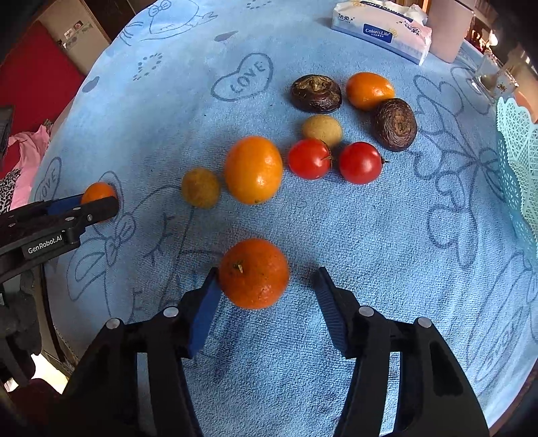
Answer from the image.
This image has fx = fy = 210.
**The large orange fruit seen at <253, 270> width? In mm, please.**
37

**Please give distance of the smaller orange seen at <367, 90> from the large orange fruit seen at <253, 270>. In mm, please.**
149

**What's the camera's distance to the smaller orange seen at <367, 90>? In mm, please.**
119

